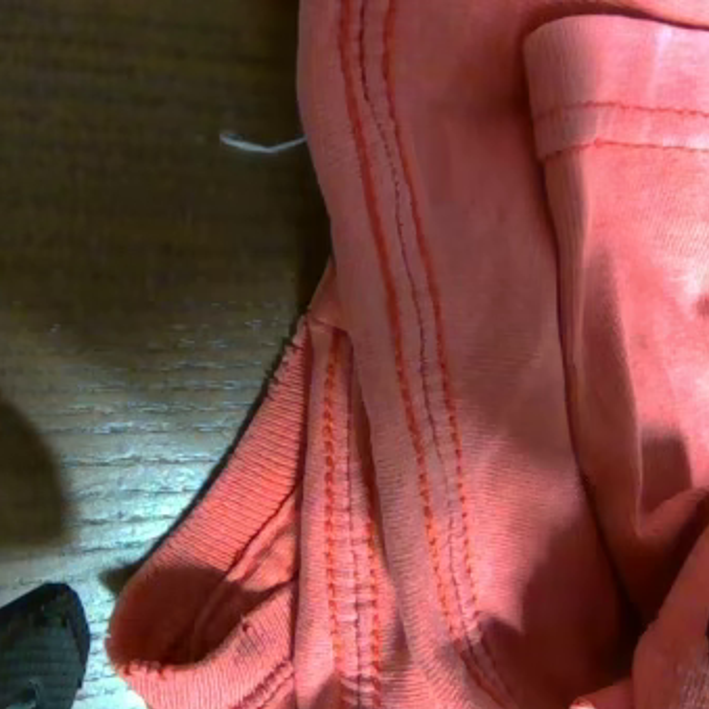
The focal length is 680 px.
The remaining forward travel before the fingers are even with the wrinkled red cloth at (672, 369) is 3.7 cm.
To grasp the wrinkled red cloth, the jaws have to slide right.
